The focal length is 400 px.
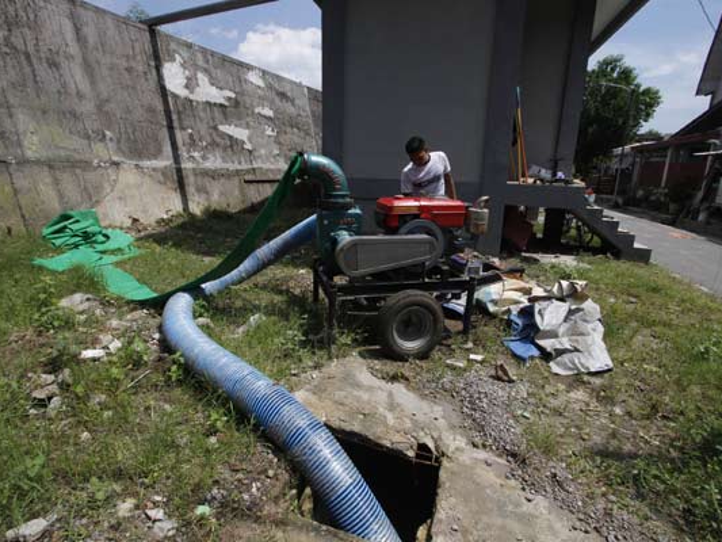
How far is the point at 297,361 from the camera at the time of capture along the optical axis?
118 inches

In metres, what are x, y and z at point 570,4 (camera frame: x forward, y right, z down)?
(7.37, 3.77, -4.80)

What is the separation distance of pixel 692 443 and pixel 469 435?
1.28 m

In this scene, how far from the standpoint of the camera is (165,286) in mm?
4259

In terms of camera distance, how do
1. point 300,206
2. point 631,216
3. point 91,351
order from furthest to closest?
point 631,216
point 300,206
point 91,351

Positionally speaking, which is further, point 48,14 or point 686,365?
point 48,14

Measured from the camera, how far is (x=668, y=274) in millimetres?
6180

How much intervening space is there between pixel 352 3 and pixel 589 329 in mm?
5620

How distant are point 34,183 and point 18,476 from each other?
17.2 feet

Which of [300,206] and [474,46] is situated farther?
[300,206]

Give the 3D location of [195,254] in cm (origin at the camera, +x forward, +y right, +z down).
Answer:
(563, -235, -24)

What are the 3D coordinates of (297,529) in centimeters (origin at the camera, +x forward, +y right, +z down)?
(170, -27, 110)

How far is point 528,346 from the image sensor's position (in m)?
3.48

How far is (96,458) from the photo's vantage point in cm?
185

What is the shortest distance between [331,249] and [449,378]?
4.49ft

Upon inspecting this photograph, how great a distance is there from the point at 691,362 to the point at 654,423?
1026 millimetres

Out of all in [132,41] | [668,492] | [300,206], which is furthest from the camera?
[300,206]

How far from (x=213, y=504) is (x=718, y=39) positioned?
2708cm

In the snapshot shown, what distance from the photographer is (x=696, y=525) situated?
192 cm

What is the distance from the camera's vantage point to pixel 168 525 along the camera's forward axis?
1.64 meters

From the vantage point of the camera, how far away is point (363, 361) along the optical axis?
124 inches

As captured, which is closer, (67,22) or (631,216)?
(67,22)

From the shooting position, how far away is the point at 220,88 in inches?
359
